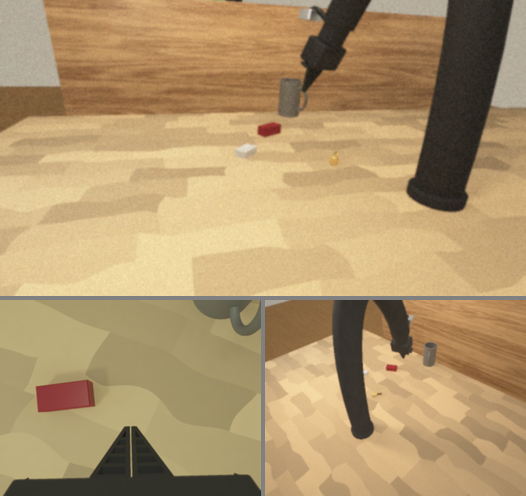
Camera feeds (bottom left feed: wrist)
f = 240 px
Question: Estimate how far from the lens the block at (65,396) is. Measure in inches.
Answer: Maybe 10.2in.

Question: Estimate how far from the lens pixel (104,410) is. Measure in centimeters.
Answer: Approximately 28.0cm.

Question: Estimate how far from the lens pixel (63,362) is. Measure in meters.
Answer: I'd estimate 0.287m.

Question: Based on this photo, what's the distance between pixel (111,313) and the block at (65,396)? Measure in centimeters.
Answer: Just about 11.3cm.

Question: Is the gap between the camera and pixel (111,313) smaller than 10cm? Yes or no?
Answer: no

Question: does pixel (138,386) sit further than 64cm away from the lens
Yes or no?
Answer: no

